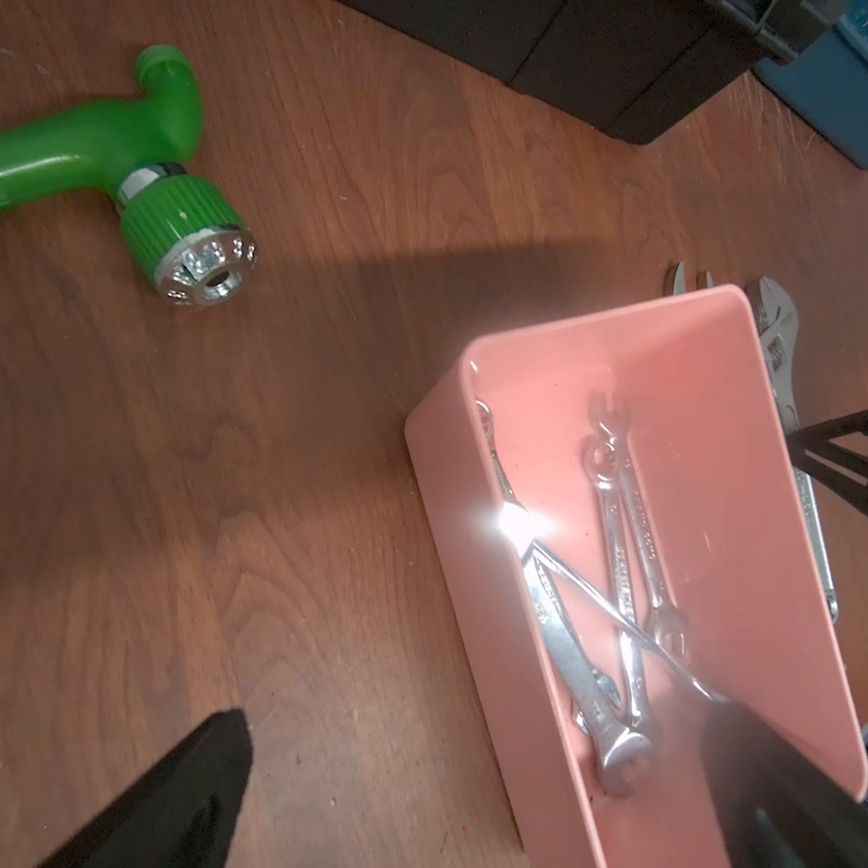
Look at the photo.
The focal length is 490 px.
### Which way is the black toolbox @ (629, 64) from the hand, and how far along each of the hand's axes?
7.7 cm to the right, 13.7 cm up, 24.9 cm forward.

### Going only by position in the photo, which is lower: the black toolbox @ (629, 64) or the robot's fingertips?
The robot's fingertips.

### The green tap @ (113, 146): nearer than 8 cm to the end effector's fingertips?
No.

